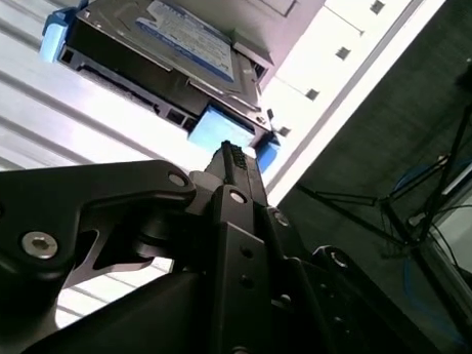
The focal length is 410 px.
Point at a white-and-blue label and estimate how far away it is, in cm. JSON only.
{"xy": [186, 34], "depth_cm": 24.0}
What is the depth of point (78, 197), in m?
0.090
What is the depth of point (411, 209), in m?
1.355
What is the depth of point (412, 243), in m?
1.072
